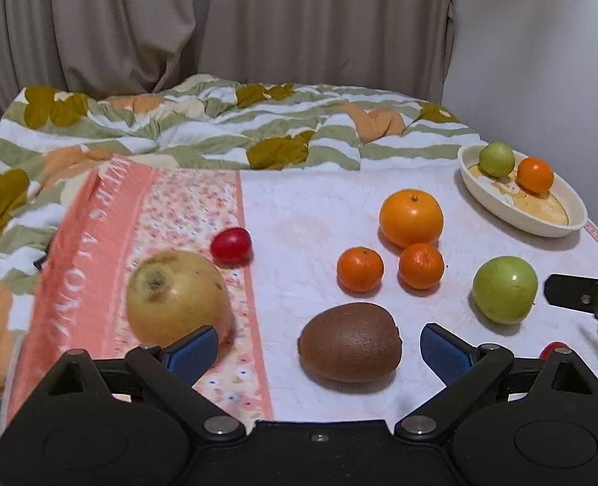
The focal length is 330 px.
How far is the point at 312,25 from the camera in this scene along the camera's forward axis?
1.197m

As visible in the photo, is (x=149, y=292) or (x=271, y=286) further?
(x=271, y=286)

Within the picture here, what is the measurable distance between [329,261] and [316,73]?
132.2 cm

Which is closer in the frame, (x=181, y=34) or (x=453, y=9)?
(x=181, y=34)

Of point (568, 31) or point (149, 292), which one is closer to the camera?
point (149, 292)

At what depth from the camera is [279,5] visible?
1.119 meters

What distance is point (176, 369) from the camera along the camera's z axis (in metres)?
0.106

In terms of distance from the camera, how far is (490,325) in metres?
0.234

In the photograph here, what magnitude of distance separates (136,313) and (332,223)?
201mm

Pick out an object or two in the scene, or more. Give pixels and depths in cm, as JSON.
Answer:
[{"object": "kiwi", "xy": [349, 342], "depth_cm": 18.6}]

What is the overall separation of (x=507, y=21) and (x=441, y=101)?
55.6 cm

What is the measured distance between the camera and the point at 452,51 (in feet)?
3.946

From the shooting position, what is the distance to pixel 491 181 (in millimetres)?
401

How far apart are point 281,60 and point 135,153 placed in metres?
0.838

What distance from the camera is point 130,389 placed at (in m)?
0.089

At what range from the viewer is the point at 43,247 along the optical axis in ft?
1.749

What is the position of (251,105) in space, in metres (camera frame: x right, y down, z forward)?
(-0.164, -0.464, 1.058)

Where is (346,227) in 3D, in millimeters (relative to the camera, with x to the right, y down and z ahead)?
(45, -15, 318)
